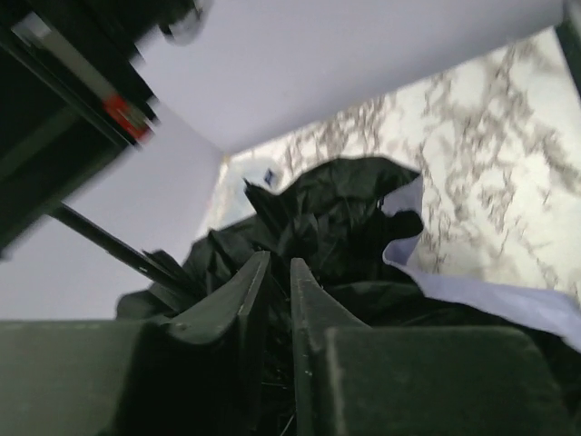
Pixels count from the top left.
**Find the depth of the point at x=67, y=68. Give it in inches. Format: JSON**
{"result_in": 4.9}

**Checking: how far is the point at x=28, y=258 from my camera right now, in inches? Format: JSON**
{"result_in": 21.5}

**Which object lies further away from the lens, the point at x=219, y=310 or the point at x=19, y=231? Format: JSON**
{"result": "point at x=19, y=231"}

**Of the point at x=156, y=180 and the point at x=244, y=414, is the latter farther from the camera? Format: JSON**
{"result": false}

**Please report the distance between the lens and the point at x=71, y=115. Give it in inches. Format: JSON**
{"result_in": 5.4}

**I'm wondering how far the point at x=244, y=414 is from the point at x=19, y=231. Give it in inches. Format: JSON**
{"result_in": 5.3}

